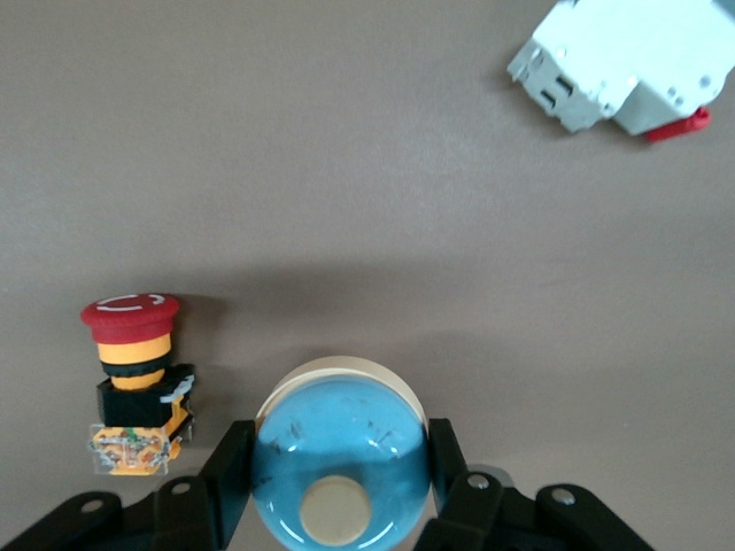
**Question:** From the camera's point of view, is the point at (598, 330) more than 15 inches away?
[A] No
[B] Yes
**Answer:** [A] No

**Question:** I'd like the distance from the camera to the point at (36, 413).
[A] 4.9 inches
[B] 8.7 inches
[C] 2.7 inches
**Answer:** [B] 8.7 inches

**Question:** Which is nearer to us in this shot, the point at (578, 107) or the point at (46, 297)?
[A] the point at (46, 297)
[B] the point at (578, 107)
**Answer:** [B] the point at (578, 107)

